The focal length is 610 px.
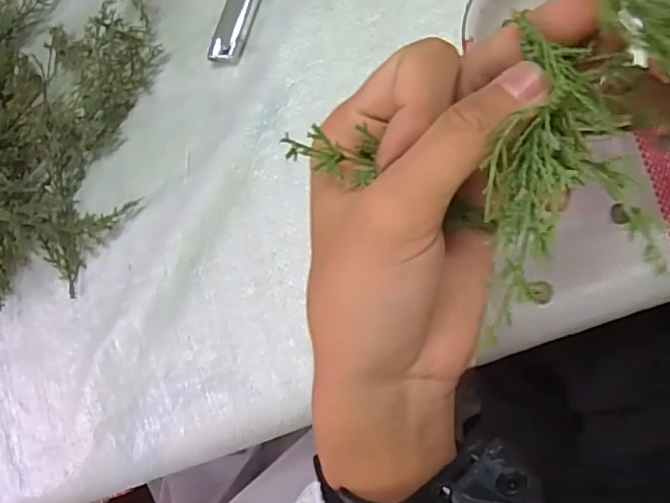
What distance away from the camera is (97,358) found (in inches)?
15.92

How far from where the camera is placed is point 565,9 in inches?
6.56

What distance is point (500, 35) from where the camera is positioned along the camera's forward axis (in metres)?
0.185

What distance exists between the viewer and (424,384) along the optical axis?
0.211 meters

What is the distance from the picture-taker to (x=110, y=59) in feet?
1.332

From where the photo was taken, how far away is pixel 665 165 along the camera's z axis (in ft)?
0.911

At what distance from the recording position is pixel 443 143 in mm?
170

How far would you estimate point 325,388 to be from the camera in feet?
0.682
